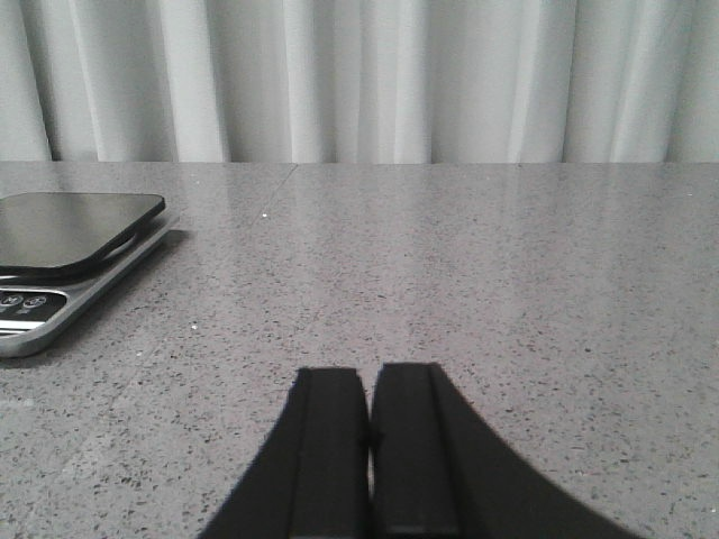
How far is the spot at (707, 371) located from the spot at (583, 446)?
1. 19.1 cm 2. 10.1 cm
2
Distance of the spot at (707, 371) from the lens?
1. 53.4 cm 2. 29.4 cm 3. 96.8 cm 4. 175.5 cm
2
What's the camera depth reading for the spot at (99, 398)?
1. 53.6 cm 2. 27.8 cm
2
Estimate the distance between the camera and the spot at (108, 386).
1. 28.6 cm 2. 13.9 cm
1
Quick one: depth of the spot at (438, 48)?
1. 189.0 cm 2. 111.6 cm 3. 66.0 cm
3
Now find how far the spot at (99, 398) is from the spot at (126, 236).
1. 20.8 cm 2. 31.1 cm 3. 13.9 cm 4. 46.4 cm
3
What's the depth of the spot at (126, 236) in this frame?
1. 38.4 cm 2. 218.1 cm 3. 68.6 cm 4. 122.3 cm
1
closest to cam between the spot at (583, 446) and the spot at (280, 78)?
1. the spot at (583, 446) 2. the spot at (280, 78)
1
